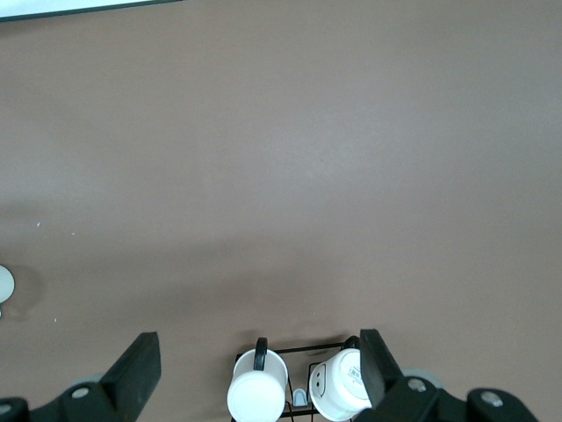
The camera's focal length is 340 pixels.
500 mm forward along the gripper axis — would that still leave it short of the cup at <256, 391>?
no
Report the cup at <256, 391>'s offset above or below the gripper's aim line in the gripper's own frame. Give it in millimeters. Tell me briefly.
Roughly 263 mm down.
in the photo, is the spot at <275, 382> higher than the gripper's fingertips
No.
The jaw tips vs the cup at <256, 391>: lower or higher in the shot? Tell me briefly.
The jaw tips are higher in the shot.
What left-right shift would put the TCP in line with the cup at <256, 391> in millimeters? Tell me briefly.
From here, 27 mm to the left.
